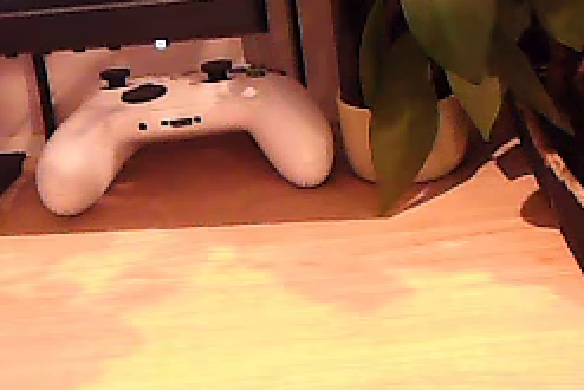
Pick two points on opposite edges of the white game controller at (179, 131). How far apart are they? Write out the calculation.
True size ≈ 14.9 cm
Endpoints: (46, 147), (323, 114)
Size in the image = √((323 - 46)² + (147 - 114)²) = 279 px
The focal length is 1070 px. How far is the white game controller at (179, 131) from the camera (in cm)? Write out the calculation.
Distance from the camera = focal length · true size / size in the image = 1070 · 14.9 / 279 = 57.1 cm
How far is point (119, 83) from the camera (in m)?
0.605
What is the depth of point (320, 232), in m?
0.519
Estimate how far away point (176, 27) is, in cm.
44.0
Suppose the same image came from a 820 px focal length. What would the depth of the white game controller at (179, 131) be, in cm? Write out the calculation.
Distance from the camera = focal length · true size / size in the image = 820 · 14.9 / 279 = 43.8 cm
